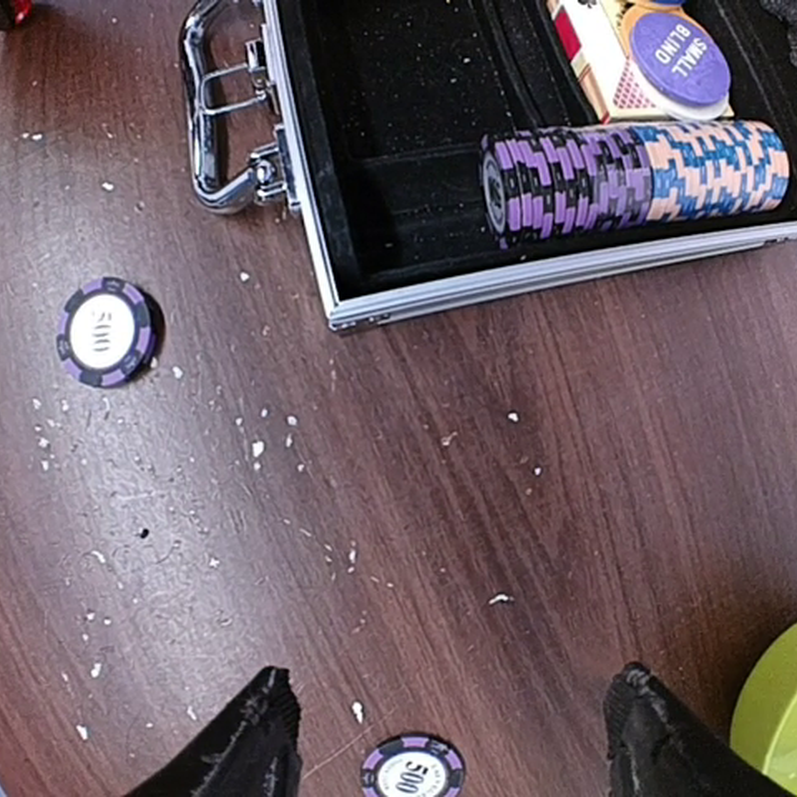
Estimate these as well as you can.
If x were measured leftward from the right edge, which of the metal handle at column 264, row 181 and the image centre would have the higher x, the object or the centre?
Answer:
the object
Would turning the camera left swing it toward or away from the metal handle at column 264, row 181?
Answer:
toward
